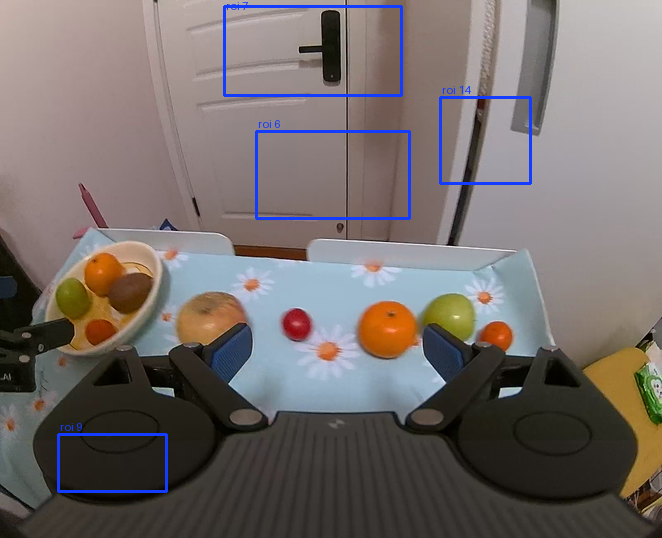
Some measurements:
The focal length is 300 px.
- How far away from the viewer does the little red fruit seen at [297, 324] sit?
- About 30.7 cm.
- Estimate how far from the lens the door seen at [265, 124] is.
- About 116.4 cm.
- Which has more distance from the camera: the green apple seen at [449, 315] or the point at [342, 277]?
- The point at [342, 277].
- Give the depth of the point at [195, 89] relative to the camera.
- About 106.7 cm.
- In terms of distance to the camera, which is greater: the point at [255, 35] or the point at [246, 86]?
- The point at [246, 86].
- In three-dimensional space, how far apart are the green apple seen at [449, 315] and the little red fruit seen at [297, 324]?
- About 15.2 cm.
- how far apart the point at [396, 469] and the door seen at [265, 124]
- About 129.0 cm.
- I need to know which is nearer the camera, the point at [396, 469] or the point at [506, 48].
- The point at [396, 469].
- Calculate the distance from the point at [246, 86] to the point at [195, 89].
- About 23.7 cm.
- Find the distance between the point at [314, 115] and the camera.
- About 112.0 cm.
